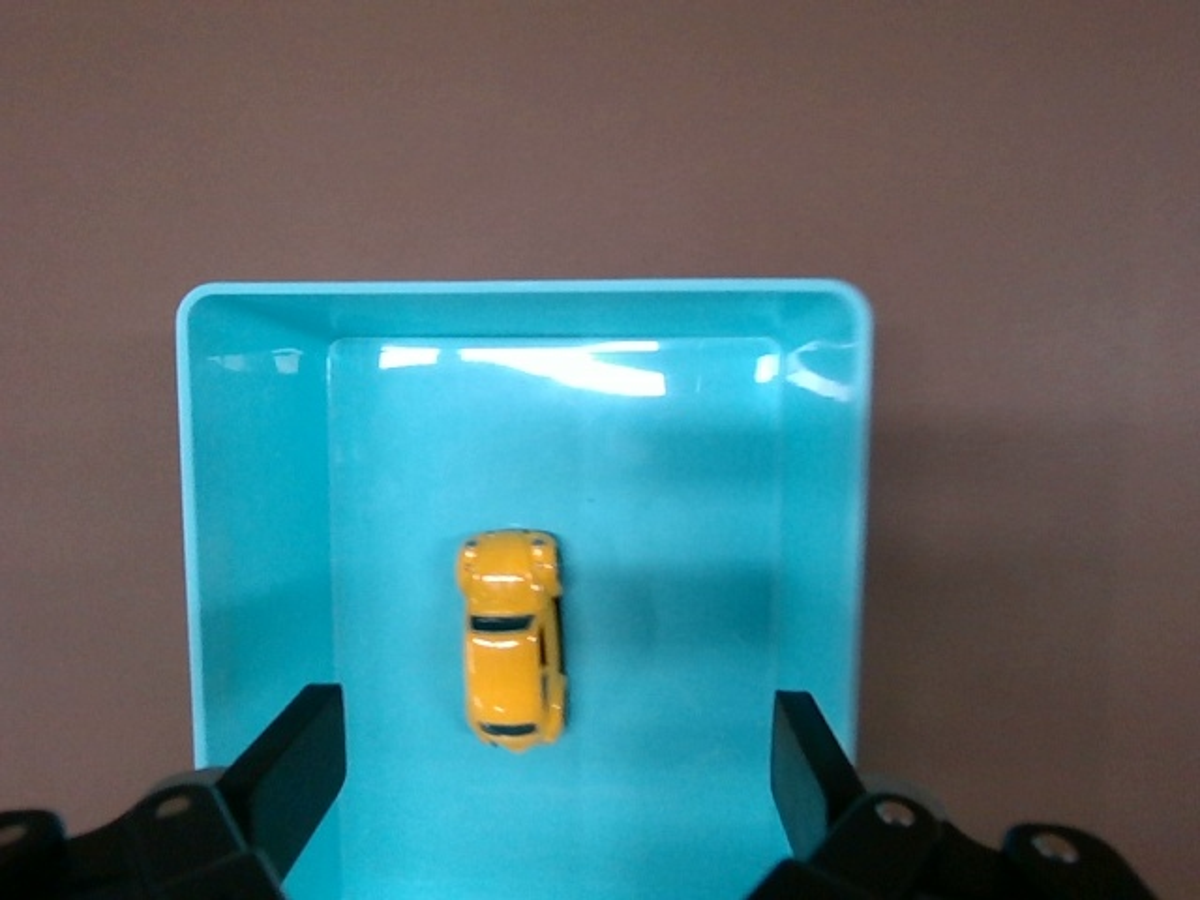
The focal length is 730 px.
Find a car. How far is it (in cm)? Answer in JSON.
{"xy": [512, 640], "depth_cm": 32.8}
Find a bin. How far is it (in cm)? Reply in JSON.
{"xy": [254, 527], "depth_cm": 31.2}
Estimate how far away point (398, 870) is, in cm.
37.7
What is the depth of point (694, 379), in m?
0.35
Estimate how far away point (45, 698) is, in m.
0.38
